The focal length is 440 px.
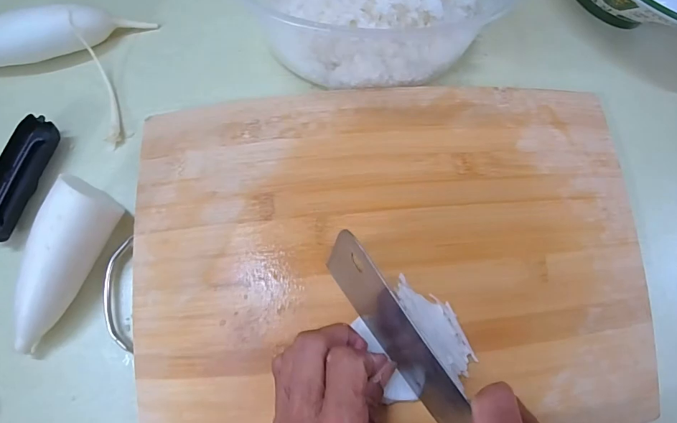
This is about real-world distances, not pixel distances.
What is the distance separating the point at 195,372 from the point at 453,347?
0.166 m

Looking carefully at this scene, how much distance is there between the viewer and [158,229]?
0.969 feet

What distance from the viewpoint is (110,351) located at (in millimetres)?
281

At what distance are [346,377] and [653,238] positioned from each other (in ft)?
0.939

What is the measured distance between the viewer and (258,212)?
0.298 metres

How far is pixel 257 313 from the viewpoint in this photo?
274 millimetres

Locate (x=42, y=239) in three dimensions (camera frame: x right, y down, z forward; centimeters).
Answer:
(-20.5, 1.3, 25.6)

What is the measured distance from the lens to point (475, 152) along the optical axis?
311 millimetres

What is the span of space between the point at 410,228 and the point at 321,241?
5.9 centimetres

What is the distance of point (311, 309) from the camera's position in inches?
10.77

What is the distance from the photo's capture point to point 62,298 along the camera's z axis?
0.896 feet

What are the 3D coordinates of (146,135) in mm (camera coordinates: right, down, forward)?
(-150, -63, 322)

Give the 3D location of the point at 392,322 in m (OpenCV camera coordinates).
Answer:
(0.033, 0.067, 0.261)

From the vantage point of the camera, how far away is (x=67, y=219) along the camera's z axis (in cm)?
26.1

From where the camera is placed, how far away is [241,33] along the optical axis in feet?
1.211

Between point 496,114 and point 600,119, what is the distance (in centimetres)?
9.9
